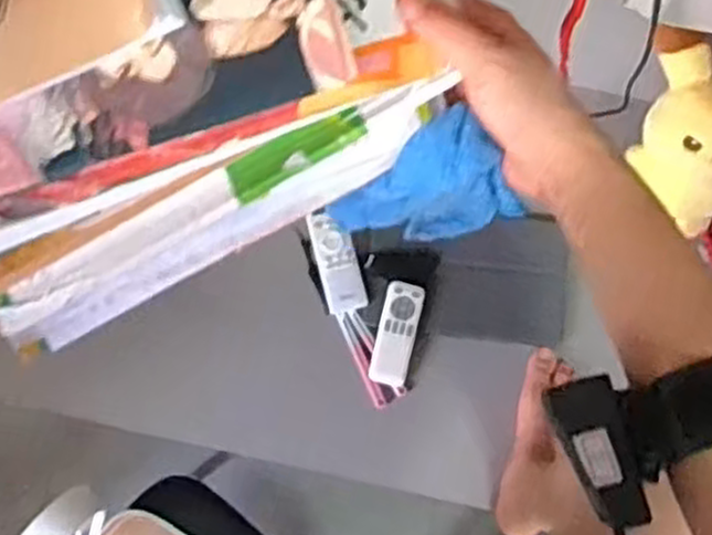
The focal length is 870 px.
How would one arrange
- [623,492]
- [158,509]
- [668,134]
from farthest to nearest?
1. [158,509]
2. [668,134]
3. [623,492]

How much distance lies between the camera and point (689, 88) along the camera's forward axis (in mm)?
1019

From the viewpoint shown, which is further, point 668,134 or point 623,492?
point 668,134

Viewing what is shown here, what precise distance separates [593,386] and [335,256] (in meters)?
0.722

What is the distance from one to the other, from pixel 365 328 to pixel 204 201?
2.179 feet

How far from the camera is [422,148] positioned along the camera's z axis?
1.470 ft

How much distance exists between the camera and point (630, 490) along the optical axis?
400 millimetres

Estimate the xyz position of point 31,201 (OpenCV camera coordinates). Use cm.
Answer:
(-16.6, -3.4, 44.3)

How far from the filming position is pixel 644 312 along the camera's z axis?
1.335ft

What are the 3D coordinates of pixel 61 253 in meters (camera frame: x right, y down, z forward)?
(-0.159, -0.007, 0.466)

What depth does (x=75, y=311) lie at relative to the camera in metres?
0.492

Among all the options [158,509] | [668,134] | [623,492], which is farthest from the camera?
[158,509]

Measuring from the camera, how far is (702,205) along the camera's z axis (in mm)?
1087

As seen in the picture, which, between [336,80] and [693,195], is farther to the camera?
[693,195]

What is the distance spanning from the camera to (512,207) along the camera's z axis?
0.487m

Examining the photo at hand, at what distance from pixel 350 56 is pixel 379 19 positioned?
2.9 cm

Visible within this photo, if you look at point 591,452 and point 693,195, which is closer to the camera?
point 591,452

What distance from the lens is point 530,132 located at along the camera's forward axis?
425 millimetres

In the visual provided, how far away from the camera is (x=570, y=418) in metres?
0.411

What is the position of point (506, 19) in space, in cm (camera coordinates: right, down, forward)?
(7.5, -12.4, 43.9)

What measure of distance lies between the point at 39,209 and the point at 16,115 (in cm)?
5.1

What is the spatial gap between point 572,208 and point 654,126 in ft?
2.303

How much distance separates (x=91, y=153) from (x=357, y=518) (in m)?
1.585
